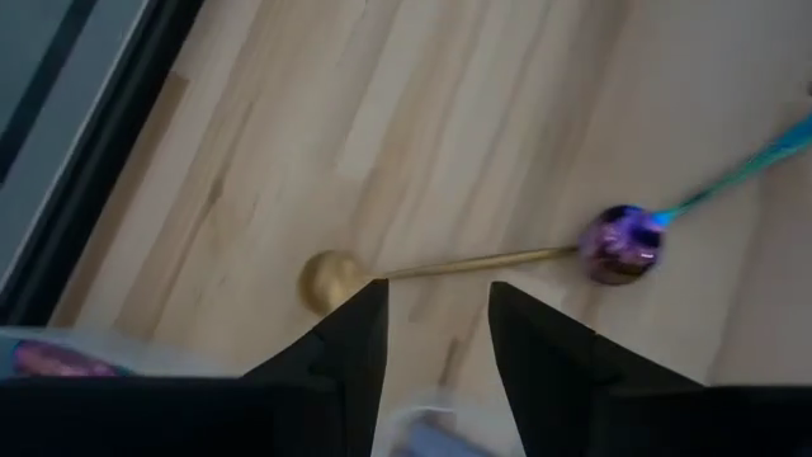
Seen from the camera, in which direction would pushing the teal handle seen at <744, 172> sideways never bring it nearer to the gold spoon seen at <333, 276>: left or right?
Right

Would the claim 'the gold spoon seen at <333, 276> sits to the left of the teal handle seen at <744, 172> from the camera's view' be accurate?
Yes

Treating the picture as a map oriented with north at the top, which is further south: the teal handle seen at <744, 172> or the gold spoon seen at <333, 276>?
The gold spoon

